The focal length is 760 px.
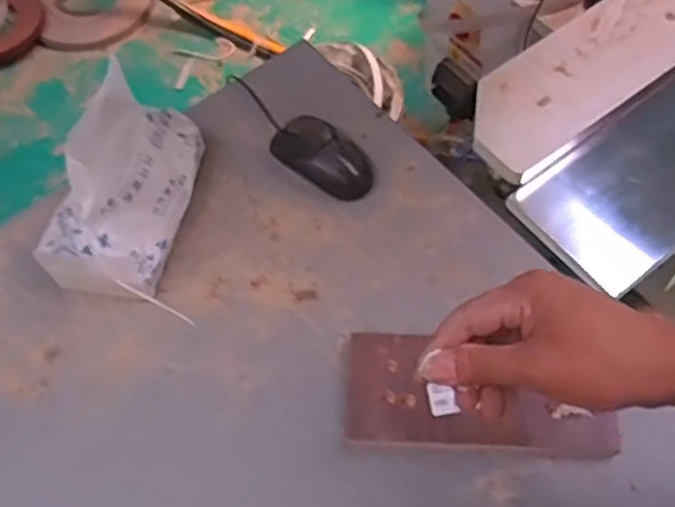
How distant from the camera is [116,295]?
680 millimetres

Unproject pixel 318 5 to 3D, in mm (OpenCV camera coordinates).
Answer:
(-50, -676, 2053)

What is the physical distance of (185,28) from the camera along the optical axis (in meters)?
2.050

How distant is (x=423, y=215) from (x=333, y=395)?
189mm

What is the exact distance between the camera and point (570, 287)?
17.98 inches

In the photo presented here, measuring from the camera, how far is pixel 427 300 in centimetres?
65.7

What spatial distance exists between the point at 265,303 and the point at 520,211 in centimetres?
25.5

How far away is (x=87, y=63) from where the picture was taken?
204.6 cm

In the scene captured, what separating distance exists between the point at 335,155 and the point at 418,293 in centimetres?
15.3

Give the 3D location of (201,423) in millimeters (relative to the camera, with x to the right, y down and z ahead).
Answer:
(-112, 140, 633)

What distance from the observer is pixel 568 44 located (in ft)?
2.489

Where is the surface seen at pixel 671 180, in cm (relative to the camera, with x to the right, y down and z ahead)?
(32.4, -7.1, 71.8)

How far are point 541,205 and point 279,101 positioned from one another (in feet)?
0.935

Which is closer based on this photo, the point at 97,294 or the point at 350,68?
the point at 97,294

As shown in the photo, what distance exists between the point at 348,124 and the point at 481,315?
33.9 centimetres

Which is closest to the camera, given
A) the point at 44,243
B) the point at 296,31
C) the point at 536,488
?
the point at 536,488

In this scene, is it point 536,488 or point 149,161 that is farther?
point 149,161

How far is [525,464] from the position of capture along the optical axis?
0.589 meters

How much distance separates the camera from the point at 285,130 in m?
0.738

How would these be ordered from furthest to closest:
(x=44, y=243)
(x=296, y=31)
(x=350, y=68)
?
(x=296, y=31), (x=350, y=68), (x=44, y=243)

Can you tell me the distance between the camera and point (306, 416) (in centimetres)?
62.2

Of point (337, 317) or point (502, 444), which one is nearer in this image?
point (502, 444)

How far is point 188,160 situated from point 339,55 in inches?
33.23
